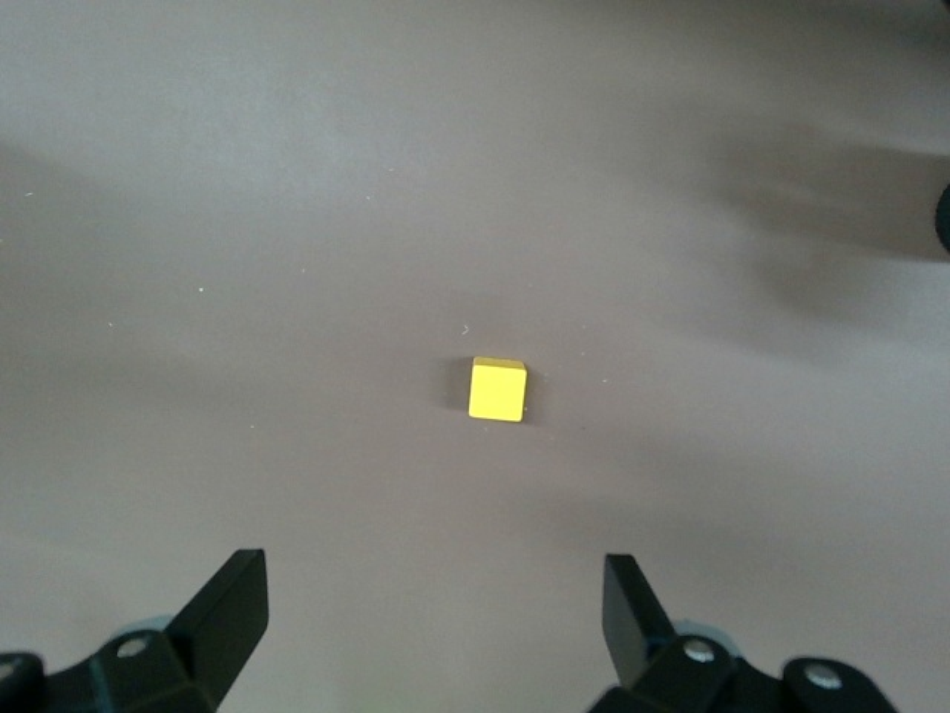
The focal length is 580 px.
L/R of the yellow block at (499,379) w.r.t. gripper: right
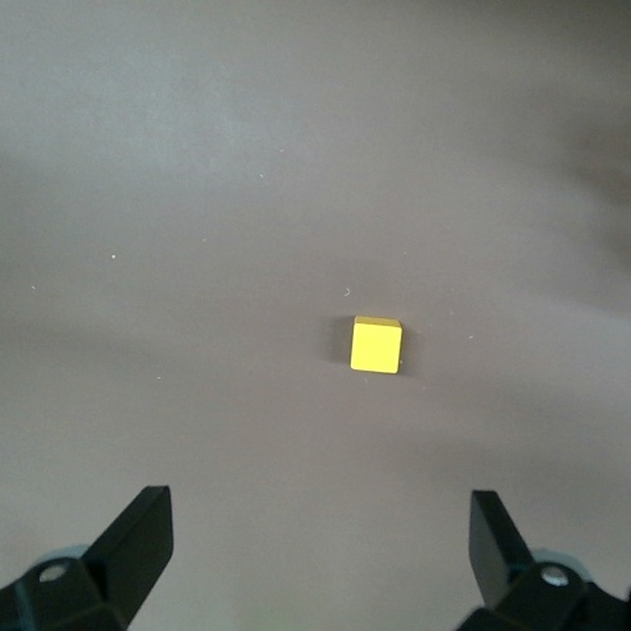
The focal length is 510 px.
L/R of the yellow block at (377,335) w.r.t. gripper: right
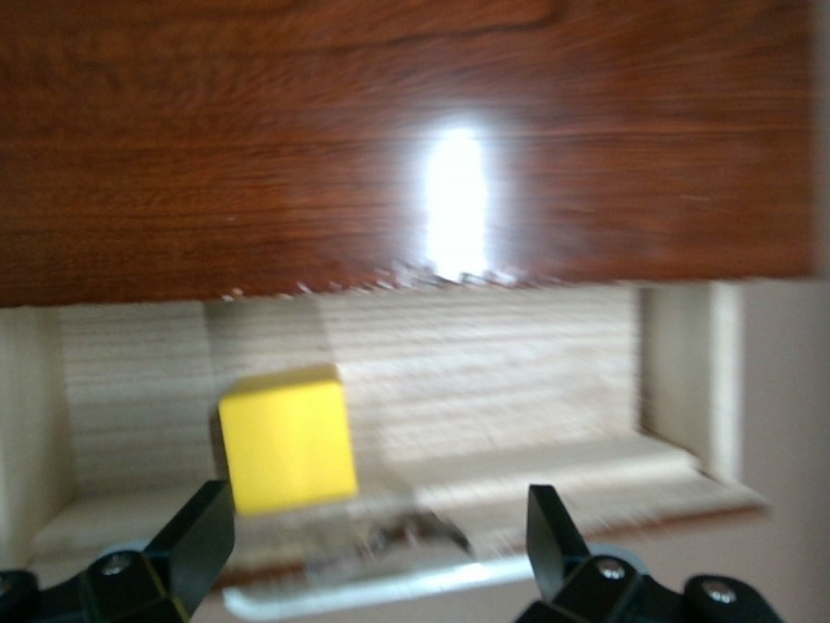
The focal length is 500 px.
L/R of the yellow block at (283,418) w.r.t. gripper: left
